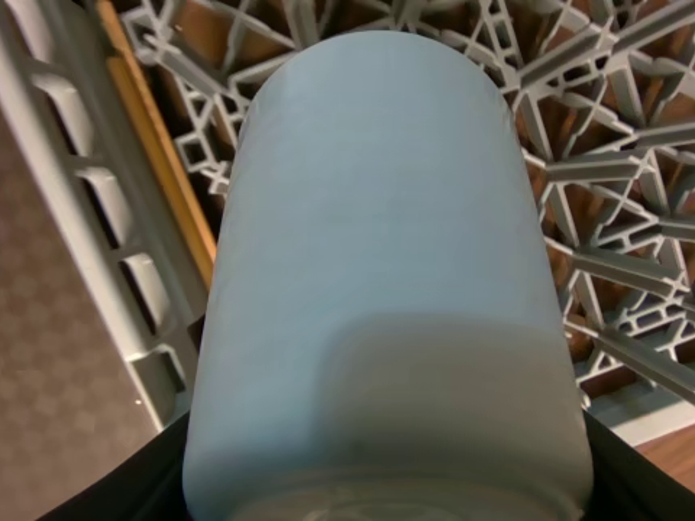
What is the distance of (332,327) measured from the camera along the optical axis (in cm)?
6.7

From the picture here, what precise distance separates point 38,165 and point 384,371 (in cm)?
16.6

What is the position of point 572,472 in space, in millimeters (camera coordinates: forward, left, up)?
(66, -33, -31)

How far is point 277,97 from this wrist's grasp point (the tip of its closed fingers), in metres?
0.072

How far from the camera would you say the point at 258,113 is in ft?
0.346

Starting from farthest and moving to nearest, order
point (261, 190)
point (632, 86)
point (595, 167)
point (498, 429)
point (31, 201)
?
point (31, 201)
point (632, 86)
point (595, 167)
point (261, 190)
point (498, 429)

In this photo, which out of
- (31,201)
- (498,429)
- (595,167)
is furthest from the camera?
(31,201)

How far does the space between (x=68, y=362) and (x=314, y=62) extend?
263mm

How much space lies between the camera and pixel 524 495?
63mm

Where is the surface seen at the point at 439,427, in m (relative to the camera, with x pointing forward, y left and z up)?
(0.060, -0.012, -0.022)

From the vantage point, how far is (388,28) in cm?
24.6

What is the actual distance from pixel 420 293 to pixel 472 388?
0.015 metres

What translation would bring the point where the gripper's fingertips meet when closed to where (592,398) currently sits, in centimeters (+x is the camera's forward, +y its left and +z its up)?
(19.0, -14.9, -5.2)

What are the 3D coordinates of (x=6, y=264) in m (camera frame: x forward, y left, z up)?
(0.276, 0.196, -0.002)

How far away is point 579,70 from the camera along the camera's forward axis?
24.8 centimetres

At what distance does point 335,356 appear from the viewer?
0.211ft

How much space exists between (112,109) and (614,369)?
0.313 m

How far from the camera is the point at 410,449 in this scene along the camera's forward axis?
0.059m

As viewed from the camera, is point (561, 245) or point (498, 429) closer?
point (498, 429)

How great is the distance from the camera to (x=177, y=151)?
25.0 cm

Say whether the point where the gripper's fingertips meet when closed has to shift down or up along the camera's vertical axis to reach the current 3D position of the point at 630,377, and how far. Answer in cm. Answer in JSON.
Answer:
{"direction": "down", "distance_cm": 3.8}

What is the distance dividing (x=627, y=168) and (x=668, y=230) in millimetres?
97

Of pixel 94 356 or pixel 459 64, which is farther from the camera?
pixel 94 356

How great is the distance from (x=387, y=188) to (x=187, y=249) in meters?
0.191

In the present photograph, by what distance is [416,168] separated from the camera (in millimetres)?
81

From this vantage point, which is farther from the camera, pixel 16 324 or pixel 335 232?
pixel 16 324

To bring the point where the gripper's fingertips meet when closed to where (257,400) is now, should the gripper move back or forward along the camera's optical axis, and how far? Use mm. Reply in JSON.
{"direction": "back", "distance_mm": 30}
